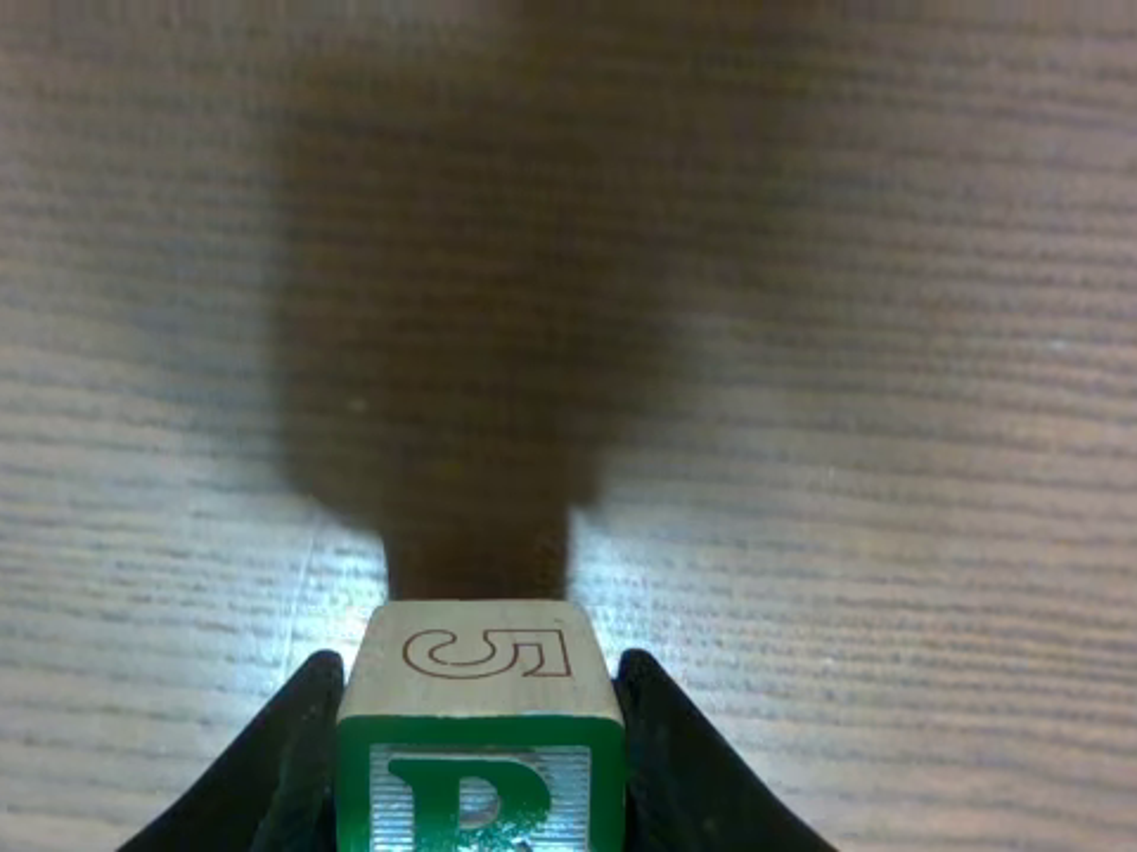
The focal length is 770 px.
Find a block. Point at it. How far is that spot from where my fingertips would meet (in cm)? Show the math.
Where the fingertips would meet: at (457, 699), depth ~ 9.5 cm
Block: at (484, 767), depth ~ 7.3 cm
Ahead = object depth - fingertip depth = 7.3 - 9.5 = -2.2 cm
Right of the fingertips ~ 0.3 cm
Down from the fingertips ~ -0.1 cm
Distance = sqrt(ahead**2 + right**2 + down**2) = sqrt((-2.2)**2 + 0.3**2 + (-0.1)**2) = 2.2 cm
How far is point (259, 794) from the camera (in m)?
0.062
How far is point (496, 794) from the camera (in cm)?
7.3
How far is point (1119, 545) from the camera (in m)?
0.118
